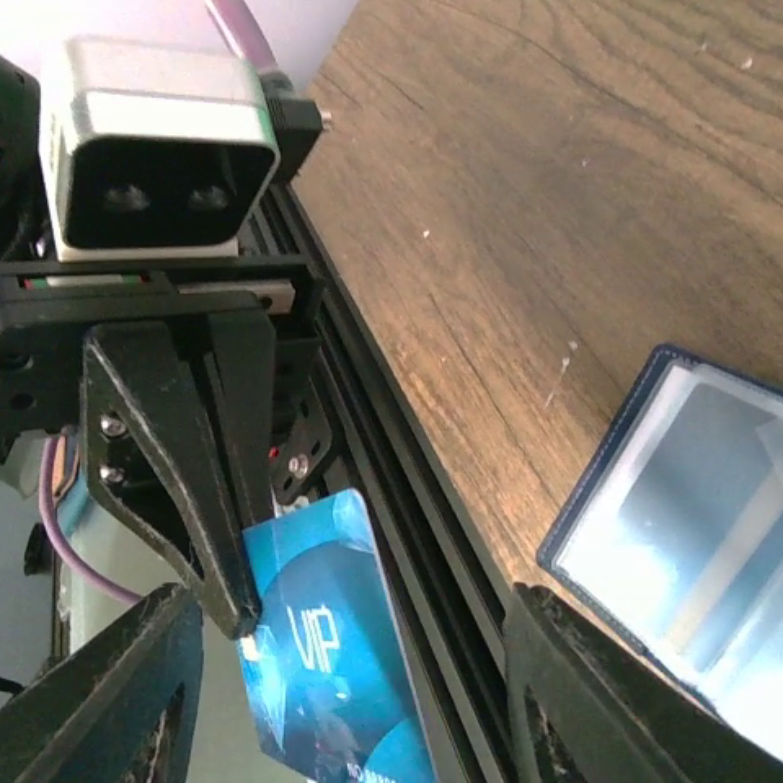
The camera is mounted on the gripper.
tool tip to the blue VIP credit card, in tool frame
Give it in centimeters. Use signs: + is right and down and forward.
-0.6, 2.6, 1.5
